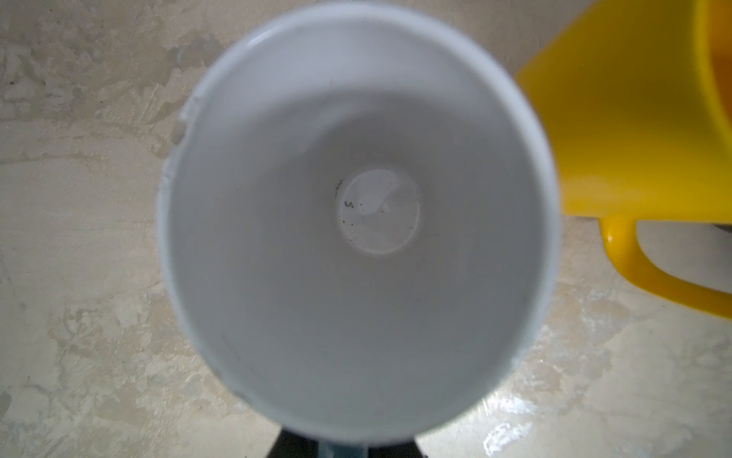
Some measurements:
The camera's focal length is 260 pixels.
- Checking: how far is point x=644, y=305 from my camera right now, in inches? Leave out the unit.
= 5.8
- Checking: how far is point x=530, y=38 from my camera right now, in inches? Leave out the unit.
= 5.6
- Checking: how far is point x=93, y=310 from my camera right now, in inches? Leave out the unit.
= 6.6
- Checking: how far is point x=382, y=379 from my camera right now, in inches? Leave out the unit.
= 2.5
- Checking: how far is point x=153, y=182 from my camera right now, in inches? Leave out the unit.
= 6.3
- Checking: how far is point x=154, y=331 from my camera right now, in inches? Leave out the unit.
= 6.5
